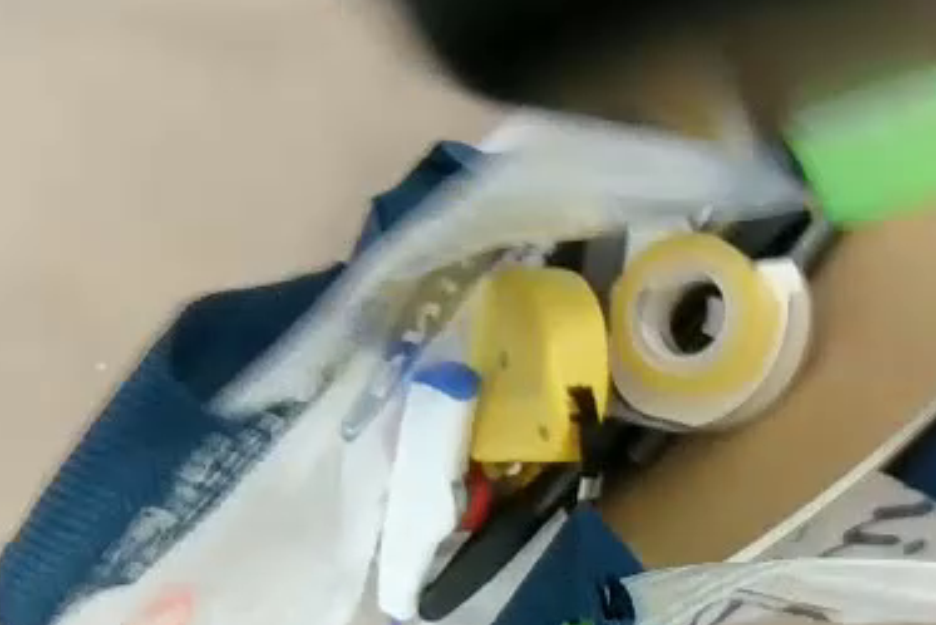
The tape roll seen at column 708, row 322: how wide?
6.2 cm.

